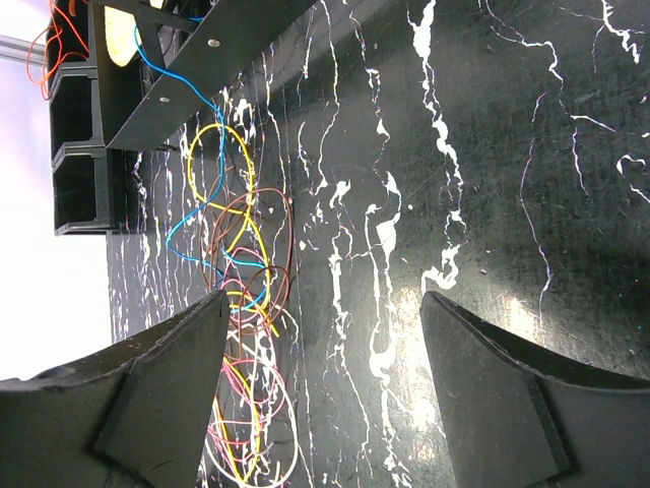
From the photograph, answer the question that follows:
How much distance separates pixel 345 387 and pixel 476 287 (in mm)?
118

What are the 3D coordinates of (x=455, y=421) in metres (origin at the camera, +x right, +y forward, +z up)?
(0.035, 0.110, -0.048)

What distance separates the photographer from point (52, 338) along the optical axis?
2.382 ft

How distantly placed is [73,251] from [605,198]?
33.65 inches

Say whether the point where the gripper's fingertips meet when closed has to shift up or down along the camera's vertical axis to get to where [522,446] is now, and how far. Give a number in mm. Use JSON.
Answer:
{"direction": "down", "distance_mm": 17}

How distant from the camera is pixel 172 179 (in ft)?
1.574

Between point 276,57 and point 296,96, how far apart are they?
4.5cm

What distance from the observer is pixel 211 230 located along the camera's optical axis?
1.318ft

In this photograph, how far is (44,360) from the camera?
0.715 metres

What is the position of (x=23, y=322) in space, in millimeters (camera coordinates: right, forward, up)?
(-545, 701, -133)

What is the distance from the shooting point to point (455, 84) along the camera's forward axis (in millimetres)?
195

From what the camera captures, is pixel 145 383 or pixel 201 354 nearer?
pixel 145 383

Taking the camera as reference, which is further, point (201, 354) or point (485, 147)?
point (485, 147)

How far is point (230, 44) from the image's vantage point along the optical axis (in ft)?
0.891

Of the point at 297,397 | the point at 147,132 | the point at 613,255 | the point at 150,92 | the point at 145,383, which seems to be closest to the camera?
the point at 145,383

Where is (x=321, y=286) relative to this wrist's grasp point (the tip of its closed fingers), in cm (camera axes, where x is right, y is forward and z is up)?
(-0.3, 12.7, -0.7)

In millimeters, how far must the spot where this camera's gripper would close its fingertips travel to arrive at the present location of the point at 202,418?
57

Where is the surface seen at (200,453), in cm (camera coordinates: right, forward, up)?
(-3.7, 11.4, -6.0)

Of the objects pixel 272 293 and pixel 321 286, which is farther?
pixel 272 293

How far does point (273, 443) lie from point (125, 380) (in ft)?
0.951

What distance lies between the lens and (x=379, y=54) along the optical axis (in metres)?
0.231

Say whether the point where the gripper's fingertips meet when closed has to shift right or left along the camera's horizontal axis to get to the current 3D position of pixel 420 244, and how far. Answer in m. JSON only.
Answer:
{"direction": "right", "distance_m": 0.051}

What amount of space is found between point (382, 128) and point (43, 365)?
2.573 feet

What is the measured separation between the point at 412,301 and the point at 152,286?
0.435 metres

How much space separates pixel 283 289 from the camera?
1.018 feet

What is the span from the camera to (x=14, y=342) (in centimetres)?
69.1

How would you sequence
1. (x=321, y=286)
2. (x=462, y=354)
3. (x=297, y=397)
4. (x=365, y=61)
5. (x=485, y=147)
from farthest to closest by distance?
(x=297, y=397), (x=321, y=286), (x=365, y=61), (x=485, y=147), (x=462, y=354)
